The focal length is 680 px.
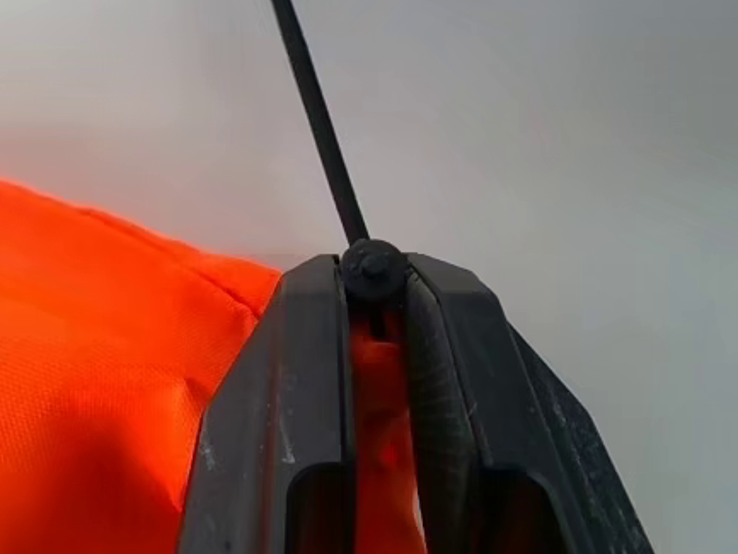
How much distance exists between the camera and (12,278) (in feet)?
0.337

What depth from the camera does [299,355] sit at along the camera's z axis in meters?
0.072

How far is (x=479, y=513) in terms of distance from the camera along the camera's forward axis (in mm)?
65

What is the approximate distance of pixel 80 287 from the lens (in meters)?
0.104

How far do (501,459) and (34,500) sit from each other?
5.8 cm

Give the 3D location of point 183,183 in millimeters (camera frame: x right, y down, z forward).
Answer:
(-34, -17, 120)

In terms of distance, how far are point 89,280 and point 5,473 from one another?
0.033 metres

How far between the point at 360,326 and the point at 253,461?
0.111 feet

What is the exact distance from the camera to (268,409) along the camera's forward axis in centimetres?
6.8

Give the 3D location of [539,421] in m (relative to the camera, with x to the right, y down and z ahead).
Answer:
(0.016, 0.014, 0.068)

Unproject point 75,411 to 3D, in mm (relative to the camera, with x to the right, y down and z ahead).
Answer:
(-39, 18, 88)

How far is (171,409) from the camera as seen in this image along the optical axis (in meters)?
0.092

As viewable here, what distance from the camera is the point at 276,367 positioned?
2.82 inches

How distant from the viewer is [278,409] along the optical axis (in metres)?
0.067

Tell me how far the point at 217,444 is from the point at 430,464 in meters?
0.024

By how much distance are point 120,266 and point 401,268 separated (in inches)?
1.87

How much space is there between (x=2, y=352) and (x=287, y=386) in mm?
49

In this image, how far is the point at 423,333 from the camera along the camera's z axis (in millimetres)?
81
